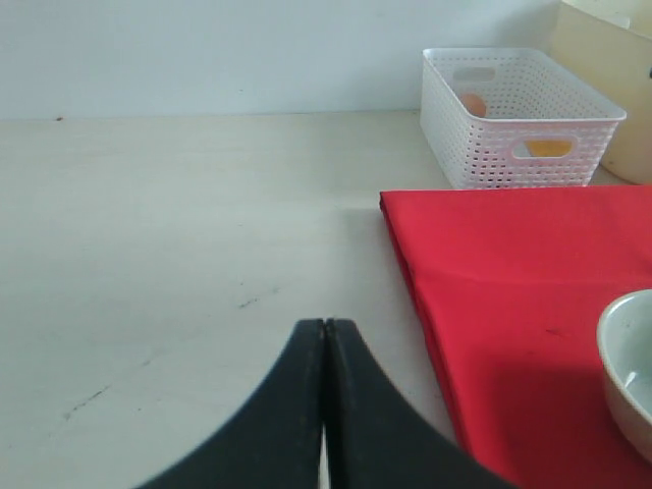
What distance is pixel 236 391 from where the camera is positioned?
31.6 centimetres

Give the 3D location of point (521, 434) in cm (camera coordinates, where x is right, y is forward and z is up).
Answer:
(10.9, 28.1, -11.8)

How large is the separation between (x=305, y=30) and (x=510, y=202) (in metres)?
0.33

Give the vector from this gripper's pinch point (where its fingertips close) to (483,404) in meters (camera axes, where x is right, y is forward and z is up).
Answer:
(0.091, 0.175, -0.075)

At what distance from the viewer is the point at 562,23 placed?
24.04 inches

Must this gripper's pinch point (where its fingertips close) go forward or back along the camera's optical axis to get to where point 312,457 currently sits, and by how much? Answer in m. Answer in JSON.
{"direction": "back", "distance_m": 0.053}

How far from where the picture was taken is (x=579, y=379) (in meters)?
0.31

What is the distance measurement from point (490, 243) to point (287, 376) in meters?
0.36

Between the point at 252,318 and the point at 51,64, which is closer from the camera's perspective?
the point at 252,318

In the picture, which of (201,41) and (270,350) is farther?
(201,41)

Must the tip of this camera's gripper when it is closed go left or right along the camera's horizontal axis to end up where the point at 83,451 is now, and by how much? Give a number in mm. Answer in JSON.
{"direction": "left", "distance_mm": 137}

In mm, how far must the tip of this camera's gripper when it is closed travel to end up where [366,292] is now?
274

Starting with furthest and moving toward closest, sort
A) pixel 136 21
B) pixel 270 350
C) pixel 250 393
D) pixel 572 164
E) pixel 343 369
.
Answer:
pixel 136 21 → pixel 572 164 → pixel 270 350 → pixel 250 393 → pixel 343 369

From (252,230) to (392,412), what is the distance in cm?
38.8

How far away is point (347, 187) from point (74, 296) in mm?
271

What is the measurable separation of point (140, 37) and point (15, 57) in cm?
14.9

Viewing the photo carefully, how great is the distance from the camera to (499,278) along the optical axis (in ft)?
1.27

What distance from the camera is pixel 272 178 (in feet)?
1.76

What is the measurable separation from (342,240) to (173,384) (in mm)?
189

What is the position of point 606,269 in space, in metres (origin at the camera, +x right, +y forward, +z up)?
(0.223, 0.399, -0.037)

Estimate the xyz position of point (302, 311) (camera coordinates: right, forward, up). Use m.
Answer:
(-0.016, 0.374, -0.067)

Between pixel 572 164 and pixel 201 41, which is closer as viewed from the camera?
pixel 572 164

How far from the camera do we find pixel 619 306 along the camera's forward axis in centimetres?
29.6

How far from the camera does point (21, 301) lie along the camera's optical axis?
38.2 centimetres

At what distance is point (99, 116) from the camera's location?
65.6 cm

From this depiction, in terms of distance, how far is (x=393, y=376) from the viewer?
1.071 ft

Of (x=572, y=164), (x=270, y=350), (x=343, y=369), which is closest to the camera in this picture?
(x=343, y=369)
